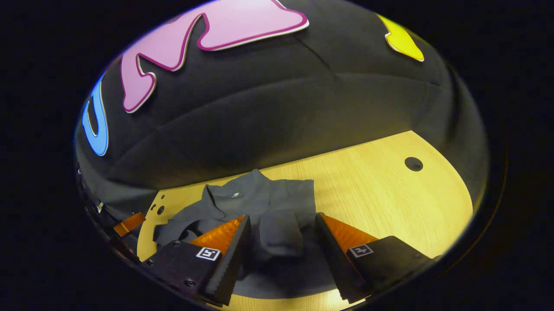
How much distance separates the camera from the garment at 259,198?

Approximately 0.281m.

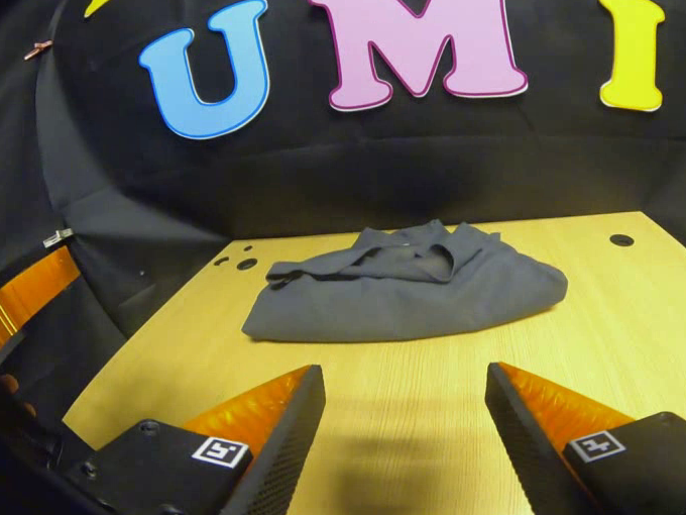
How much distance separates the camera from the pale wooden table at 656,336?

Approximately 0.263m.

